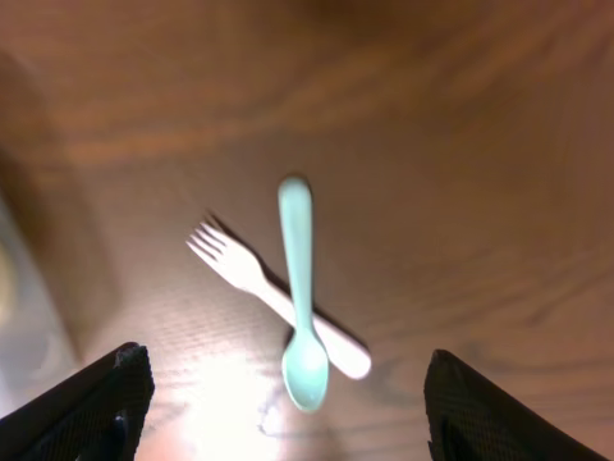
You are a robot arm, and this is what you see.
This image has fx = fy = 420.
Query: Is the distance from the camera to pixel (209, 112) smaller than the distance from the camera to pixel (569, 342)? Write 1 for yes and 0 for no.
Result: 1
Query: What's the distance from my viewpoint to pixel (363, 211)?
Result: The camera is 292 millimetres from pixel (363, 211).
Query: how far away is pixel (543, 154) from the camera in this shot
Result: Roughly 297 millimetres from the viewpoint.
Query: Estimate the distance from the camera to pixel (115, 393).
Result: I'd estimate 76 millimetres.
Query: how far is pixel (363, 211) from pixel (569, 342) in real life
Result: I'd say 190 millimetres.
